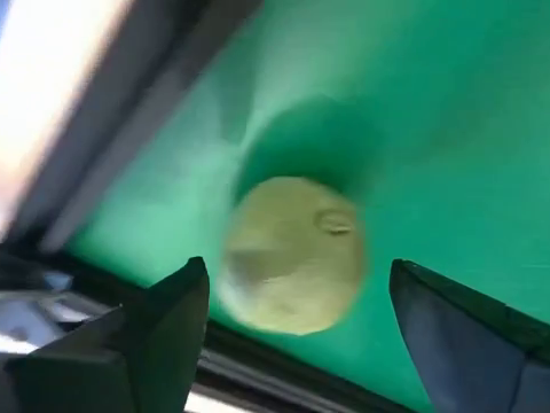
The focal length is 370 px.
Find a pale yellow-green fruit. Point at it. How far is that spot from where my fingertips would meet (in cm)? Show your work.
Where the fingertips would meet: at (302, 275), depth ≈ 11.0 cm
Pale yellow-green fruit: at (291, 277), depth ≈ 10.5 cm
Forward = object depth − fingertip depth = 10.5 − 11.0 = -0.5 cm
Right of the fingertips ≈ -0.3 cm
Down from the fingertips ≈ 0.0 cm
Total distance = √(forward² + right² + down²) = √((-0.5)² + (-0.3)² + 0.0²) = 0.6 cm
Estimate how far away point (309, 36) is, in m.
0.090
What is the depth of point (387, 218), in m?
0.133
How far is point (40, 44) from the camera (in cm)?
9.7
